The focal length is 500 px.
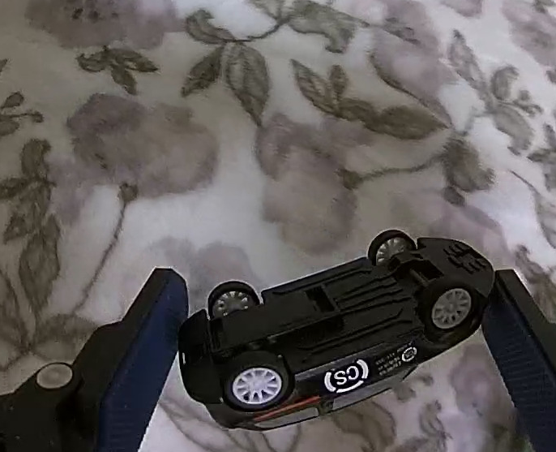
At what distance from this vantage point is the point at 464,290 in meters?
0.100

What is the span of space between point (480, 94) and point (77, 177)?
218mm

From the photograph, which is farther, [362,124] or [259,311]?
[362,124]

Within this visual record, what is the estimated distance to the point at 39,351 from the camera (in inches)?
6.99

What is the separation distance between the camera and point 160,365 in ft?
0.329

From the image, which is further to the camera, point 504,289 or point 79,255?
point 79,255

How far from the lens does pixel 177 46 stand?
22.1cm

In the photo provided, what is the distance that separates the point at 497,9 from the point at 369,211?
186 mm

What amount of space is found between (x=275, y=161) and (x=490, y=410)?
0.167 meters

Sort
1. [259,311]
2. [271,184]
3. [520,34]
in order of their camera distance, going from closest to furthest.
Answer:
1. [259,311]
2. [271,184]
3. [520,34]

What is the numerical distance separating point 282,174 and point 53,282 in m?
0.111

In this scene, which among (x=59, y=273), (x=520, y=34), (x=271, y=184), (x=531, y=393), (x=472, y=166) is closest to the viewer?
(x=531, y=393)

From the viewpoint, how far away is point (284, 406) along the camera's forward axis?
99 mm

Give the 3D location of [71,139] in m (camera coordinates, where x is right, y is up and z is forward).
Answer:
(-0.089, 0.034, 0.198)

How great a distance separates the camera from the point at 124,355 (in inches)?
3.41

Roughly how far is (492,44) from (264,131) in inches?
6.74

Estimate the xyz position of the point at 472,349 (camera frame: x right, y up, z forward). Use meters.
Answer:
(0.096, -0.065, 0.234)

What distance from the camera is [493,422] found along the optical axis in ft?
0.750

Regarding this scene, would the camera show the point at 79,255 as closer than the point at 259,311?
No

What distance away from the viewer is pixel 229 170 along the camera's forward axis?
0.711 ft

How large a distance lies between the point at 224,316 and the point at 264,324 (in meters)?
0.011

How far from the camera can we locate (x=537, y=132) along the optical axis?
27.4 centimetres

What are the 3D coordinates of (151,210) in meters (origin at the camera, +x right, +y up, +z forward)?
(-0.052, 0.005, 0.203)
